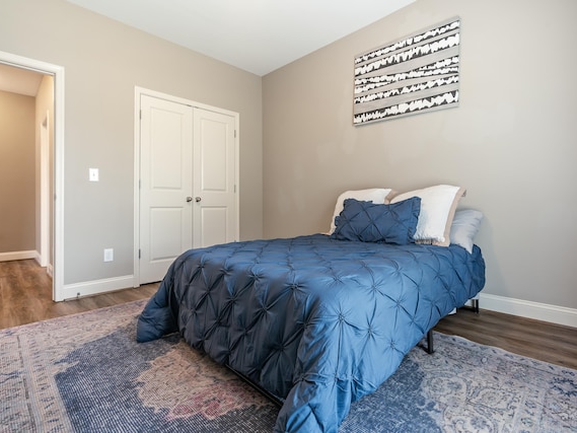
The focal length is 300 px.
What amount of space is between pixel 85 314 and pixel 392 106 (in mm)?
3213

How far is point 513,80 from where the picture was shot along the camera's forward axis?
2.30 metres

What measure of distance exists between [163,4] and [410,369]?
3497 mm

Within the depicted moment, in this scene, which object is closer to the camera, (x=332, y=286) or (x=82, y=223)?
(x=332, y=286)

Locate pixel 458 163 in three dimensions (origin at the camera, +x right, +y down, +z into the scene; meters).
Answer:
(1.44, -0.45, 2.59)

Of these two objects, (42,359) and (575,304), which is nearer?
(42,359)

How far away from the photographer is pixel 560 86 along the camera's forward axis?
2112 mm

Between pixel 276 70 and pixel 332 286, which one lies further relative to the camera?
pixel 276 70

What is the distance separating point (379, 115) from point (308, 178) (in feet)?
3.74

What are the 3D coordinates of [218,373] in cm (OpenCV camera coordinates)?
(-35, 79, 152)

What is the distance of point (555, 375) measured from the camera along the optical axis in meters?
1.48

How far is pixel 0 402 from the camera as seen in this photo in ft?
4.17

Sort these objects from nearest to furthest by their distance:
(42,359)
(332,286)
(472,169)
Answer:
(332,286) < (42,359) < (472,169)

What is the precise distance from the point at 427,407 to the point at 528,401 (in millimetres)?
448

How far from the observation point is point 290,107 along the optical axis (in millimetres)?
3989

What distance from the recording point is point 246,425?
1.15m

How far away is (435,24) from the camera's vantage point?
2.65 m

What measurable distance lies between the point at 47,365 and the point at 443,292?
217cm

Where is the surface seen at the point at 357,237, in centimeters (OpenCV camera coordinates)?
(54, 17, 241)

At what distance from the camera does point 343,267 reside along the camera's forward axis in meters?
1.40

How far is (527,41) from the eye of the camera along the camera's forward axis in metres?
2.23

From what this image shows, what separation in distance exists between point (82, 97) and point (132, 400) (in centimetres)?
277

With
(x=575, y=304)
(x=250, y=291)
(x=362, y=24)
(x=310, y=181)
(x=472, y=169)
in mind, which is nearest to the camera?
(x=250, y=291)
